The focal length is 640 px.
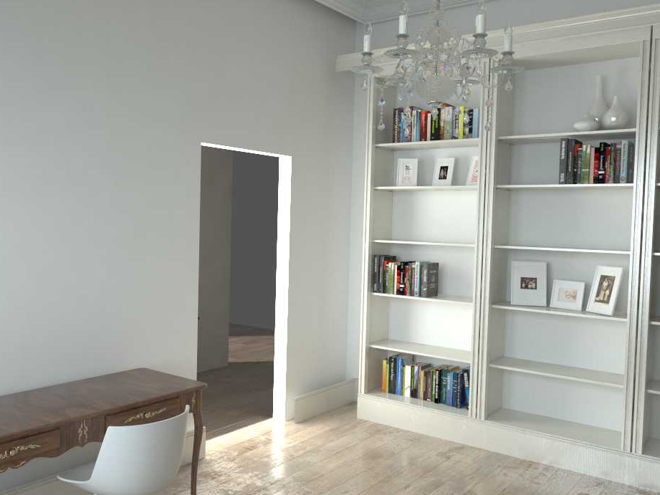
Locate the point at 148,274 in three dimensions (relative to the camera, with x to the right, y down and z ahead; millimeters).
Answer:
(-1068, 160, 3722)

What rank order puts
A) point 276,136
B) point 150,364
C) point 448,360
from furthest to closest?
point 448,360, point 276,136, point 150,364

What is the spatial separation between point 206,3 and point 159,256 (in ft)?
5.30

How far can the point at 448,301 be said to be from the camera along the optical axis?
455cm

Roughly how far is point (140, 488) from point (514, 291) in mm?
2842

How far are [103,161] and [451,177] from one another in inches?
98.5

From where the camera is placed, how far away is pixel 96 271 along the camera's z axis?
3436 millimetres

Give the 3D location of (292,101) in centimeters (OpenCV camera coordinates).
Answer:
(-28, -109, 472)

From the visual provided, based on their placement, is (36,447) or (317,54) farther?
(317,54)

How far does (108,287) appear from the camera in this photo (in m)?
3.50

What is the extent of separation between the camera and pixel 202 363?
630cm

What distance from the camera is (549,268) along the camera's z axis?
446 cm

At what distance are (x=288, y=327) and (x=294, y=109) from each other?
1635 mm

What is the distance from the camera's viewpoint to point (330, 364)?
17.3ft

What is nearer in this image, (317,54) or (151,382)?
(151,382)

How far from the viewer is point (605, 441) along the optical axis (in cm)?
399

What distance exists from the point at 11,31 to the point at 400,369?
3428 millimetres

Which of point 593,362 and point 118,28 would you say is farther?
point 593,362

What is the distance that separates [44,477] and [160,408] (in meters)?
0.80

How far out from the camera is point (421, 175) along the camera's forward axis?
5026mm

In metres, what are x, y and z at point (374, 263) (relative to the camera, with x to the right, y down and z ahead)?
(0.34, 0.12, 4.94)

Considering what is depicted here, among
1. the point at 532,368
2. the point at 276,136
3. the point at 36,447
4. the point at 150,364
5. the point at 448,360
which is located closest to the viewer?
the point at 36,447

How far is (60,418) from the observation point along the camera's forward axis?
2.64 m
